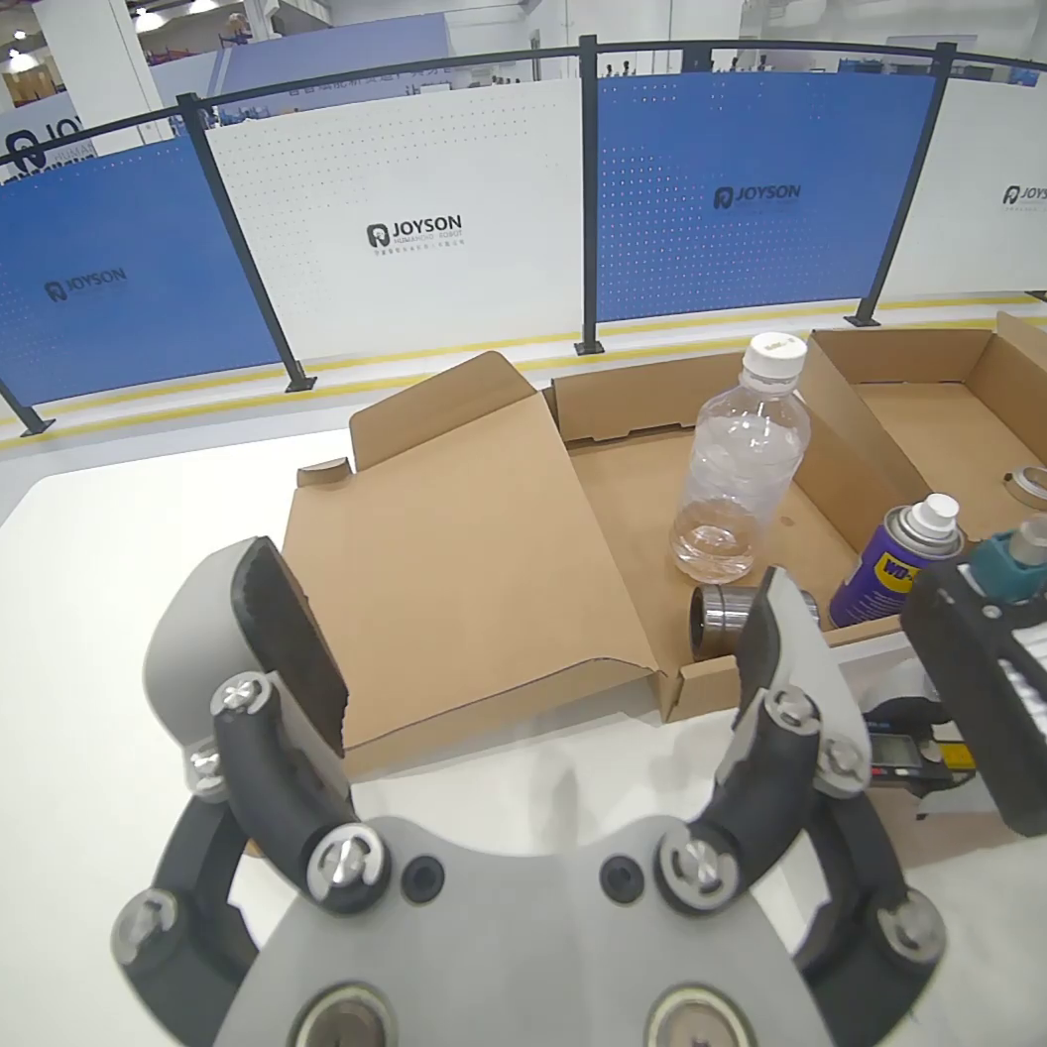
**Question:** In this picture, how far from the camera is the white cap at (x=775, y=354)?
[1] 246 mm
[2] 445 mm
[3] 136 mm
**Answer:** 1

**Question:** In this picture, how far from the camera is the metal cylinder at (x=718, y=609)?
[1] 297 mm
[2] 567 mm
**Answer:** 1

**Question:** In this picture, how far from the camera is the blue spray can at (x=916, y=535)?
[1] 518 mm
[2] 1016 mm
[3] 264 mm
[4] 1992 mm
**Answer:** 3

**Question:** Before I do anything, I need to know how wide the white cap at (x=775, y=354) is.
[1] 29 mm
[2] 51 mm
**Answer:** 1

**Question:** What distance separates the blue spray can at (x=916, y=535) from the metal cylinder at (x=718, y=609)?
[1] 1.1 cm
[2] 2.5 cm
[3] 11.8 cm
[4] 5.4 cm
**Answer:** 3

